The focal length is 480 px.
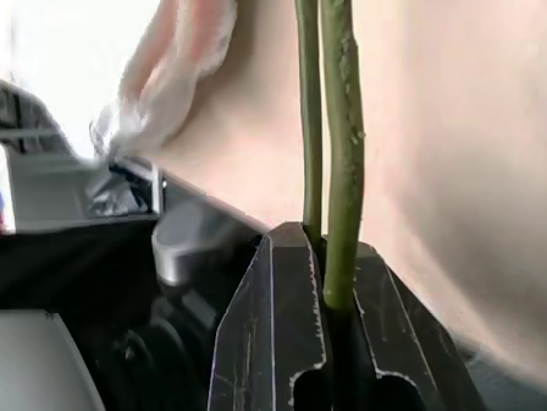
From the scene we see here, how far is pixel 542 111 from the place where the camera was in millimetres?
87

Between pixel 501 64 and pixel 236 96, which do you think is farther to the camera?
pixel 236 96

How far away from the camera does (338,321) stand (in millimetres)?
67

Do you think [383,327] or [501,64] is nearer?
[383,327]

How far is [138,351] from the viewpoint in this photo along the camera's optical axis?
314mm

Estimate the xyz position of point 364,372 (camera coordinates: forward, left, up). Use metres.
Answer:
(0.060, -0.011, -0.021)

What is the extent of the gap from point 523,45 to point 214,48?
9.9 centimetres

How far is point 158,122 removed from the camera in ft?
0.60

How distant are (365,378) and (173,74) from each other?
0.13m

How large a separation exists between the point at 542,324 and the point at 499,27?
0.06 m

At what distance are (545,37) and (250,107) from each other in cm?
8.7

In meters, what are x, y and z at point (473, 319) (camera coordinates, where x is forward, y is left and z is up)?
(0.107, -0.045, -0.026)

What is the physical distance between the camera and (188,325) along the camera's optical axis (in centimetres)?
35.1

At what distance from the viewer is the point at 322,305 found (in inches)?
2.63

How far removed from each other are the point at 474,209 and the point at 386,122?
30mm

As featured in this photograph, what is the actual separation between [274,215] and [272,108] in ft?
0.11

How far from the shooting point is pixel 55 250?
0.68 metres

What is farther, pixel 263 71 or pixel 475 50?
pixel 263 71

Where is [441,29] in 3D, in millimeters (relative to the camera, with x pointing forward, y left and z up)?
(101, -35, 37)

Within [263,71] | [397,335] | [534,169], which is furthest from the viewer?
[263,71]

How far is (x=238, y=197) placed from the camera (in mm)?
168

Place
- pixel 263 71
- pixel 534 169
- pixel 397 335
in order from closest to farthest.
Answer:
1. pixel 397 335
2. pixel 534 169
3. pixel 263 71

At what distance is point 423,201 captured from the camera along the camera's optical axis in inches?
4.38
